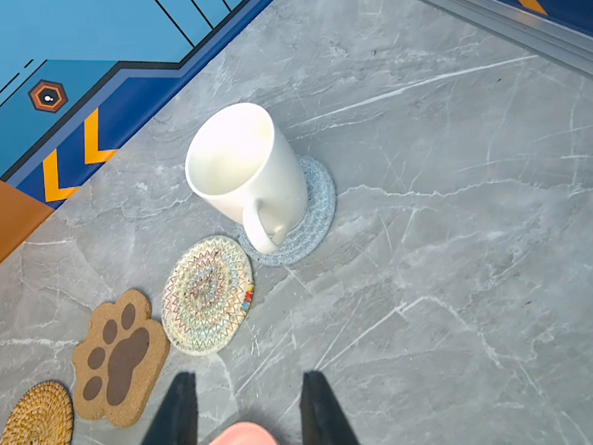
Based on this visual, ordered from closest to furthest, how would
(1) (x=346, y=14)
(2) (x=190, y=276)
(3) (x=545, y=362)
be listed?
(3) (x=545, y=362), (2) (x=190, y=276), (1) (x=346, y=14)

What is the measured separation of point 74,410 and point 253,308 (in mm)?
218

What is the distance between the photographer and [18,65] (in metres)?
0.447

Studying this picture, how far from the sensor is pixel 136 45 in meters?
0.508

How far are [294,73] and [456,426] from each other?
0.353 metres

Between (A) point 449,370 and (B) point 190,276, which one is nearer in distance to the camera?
(A) point 449,370

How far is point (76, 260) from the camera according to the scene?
19.85 inches

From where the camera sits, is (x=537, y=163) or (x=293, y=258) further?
(x=293, y=258)

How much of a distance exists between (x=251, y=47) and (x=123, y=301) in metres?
0.339

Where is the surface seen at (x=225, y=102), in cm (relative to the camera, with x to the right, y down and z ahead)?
(-9.4, -14.6, 50.0)

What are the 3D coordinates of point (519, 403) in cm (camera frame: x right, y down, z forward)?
(13.3, 10.0, 27.8)

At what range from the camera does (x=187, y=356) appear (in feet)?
1.265

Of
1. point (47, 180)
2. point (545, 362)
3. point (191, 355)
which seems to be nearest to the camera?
point (545, 362)

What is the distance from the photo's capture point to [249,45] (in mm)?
524

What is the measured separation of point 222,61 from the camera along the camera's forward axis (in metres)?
0.536

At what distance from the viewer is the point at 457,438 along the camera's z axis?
28.4 centimetres

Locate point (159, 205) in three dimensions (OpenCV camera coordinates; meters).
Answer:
(-0.169, -0.021, 0.478)

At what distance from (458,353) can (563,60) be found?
0.779ft

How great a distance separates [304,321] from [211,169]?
14.3 cm

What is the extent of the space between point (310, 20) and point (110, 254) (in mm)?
373

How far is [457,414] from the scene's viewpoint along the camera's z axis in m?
0.288

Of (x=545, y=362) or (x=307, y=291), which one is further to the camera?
(x=307, y=291)

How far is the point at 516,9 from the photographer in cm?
43.3
